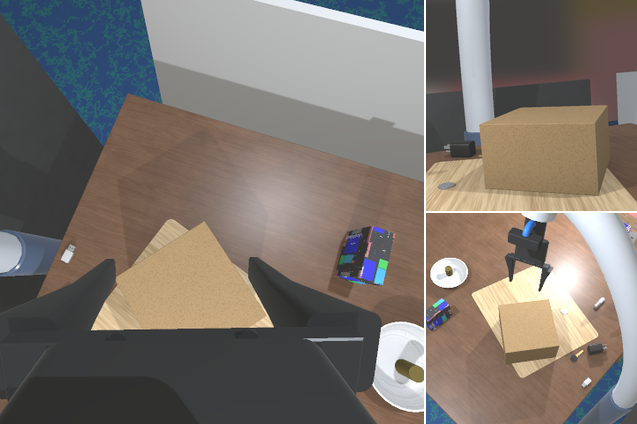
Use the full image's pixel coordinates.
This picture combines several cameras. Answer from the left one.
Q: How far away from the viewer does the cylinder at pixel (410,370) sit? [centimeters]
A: ~46.4 centimetres
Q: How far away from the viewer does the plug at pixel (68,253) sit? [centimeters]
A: ~49.2 centimetres
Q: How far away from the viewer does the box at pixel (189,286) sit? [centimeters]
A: ~40.5 centimetres
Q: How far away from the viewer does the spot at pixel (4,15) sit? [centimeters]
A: ~166.7 centimetres
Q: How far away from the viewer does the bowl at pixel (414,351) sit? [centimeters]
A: ~50.1 centimetres
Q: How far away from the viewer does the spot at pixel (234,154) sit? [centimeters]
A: ~56.1 centimetres
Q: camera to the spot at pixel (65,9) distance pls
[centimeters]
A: ~169.8 centimetres
